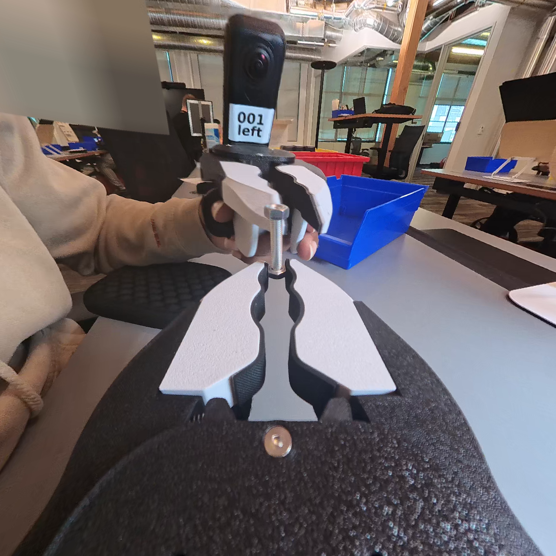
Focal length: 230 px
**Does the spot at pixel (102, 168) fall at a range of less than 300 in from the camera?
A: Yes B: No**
A

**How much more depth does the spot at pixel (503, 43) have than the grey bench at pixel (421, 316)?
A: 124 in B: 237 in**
A

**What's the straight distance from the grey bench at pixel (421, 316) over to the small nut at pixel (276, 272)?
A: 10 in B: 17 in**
A

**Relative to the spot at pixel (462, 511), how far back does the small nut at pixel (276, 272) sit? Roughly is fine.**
3 in

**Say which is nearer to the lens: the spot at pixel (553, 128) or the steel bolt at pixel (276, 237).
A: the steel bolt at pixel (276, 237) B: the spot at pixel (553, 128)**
A

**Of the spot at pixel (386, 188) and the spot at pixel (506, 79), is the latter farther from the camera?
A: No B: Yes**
B

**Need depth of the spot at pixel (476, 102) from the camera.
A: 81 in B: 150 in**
B

